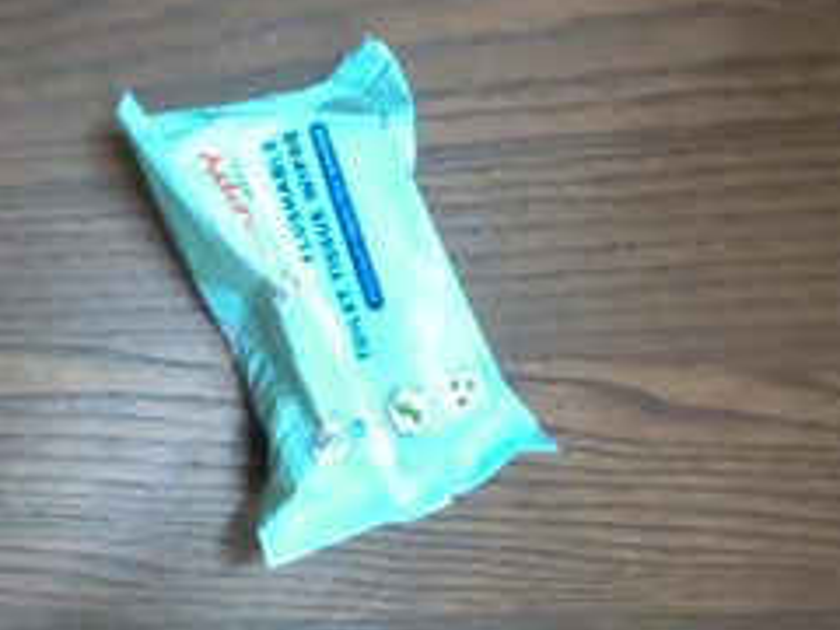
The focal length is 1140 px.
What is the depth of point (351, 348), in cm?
28.4
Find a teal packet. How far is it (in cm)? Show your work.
Position in the image: (281, 169)
Edge pixels: (275, 97), (415, 515)
Size in pixels = sqrt((415 - 275)**2 + (515 - 97)**2) = 441 px
True size ~ 11.3 cm
Distance from the camera = focal length * true size / size in pixels = 1140 * 11.3 / 441 = 29.2 cm
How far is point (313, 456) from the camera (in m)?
0.281
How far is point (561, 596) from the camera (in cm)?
32.4
